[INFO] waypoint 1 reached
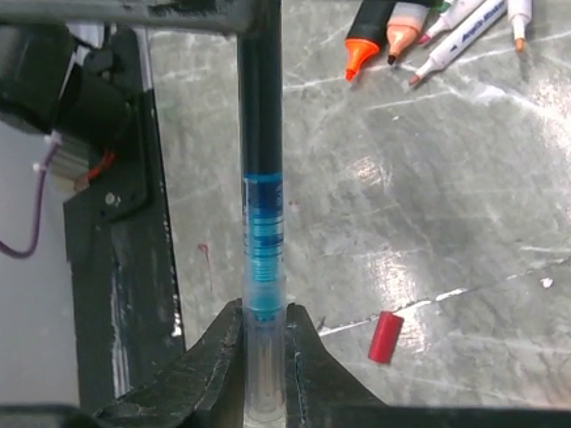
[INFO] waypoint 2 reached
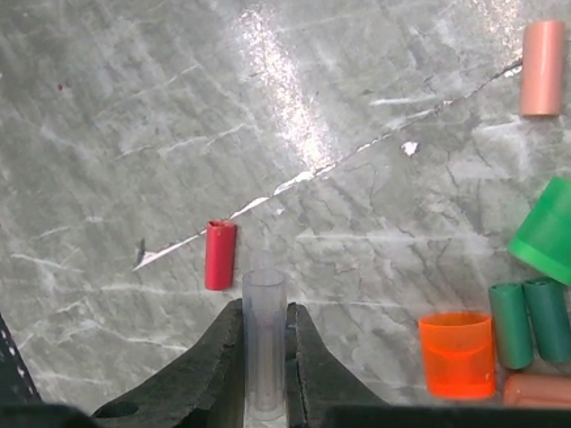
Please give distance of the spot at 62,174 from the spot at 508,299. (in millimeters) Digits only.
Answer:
222
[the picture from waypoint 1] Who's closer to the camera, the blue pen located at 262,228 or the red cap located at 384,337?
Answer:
blue pen
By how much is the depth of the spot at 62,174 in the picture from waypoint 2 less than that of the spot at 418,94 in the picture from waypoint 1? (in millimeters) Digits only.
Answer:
78
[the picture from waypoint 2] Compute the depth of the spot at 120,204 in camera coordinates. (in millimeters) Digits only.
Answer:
258
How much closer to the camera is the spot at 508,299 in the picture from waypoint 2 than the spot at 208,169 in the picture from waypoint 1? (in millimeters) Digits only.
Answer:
241
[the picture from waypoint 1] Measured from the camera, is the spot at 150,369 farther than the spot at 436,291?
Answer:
yes
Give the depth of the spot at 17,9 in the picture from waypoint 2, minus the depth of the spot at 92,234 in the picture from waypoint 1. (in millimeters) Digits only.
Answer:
-212
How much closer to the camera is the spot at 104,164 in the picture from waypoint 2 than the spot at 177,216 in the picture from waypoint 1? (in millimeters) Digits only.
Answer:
174
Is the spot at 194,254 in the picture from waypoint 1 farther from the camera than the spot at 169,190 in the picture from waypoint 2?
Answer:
yes
